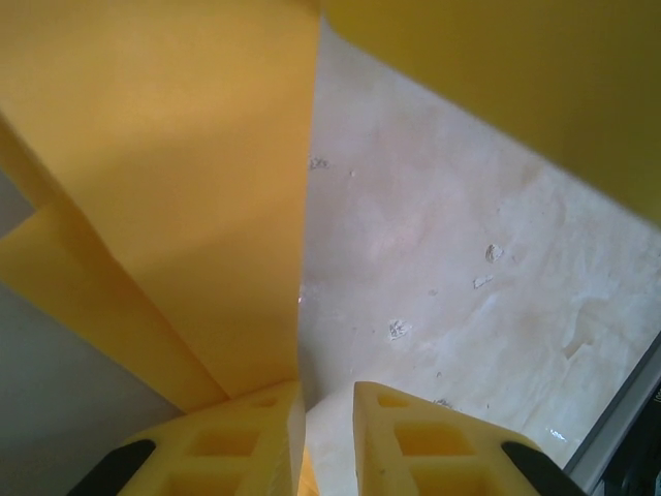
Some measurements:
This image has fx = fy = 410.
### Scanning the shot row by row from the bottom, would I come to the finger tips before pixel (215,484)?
No.

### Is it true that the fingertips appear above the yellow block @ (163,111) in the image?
No.

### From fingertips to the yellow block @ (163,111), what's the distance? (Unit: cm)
The gap is 6.9cm.

